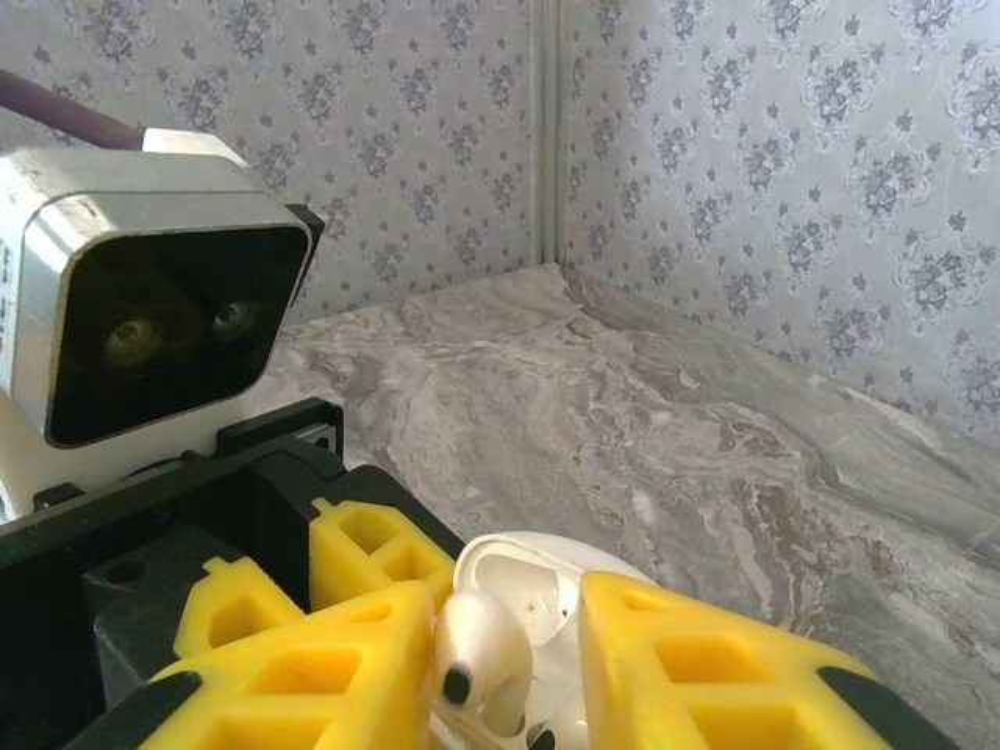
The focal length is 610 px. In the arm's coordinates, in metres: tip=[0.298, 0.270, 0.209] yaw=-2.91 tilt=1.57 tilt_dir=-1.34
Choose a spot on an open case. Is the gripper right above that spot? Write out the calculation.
Open case: pixel (547, 586)
Spot straight below the gripper: (509, 606)
Error right in the image: about 0.007 m
Error up in the image: about 0.009 m
Image right, in the arm's axes = (cos(yaw), sin(yaw)) = (cos(-2.91), sin(-2.91)) = (-0.973, -0.230)
Image up, in the arm's axes = (-sin(yaw), cos(yaw)) = (0.230, -0.973)
Move = error right * image right + error up * image up = 0.007 * (-0.973, -0.230) + 0.009 * (0.230, -0.973) = (-0.005, -0.010) m
New position = tip + move = (0.298, 0.270) + (-0.005, -0.010) = (0.293, 0.260) m
Length of the move = sqrt((-0.005)^2 + (-0.010)^2) = 0.011 m
Lined up (within 0.02 m)? 0.011 < 0.02, so yes
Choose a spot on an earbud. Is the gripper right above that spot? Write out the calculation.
Earbud: pixel (477, 658)
Spot straight below the gripper: (509, 606)
Error right in the image: about -0.004 m
Error up in the image: about -0.012 m
Image right, in the arm's axes = (cos(yaw), sin(yaw)) = (cos(-2.91), sin(-2.91)) = (-0.973, -0.230)
Image up, in the arm's axes = (-sin(yaw), cos(yaw)) = (0.230, -0.973)
Move = error right * image right + error up * image up = -0.004 * (-0.973, -0.230) + (-0.012) * (0.230, -0.973) = (0.001, 0.013) m
New position = tip + move = (0.298, 0.270) + (0.001, 0.013) = (0.299, 0.283) m
Length of the move = sqrt(0.001^2 + 0.013^2) = 0.013 m
Lined up (within 0.02 m)? 0.013 < 0.02, so yes
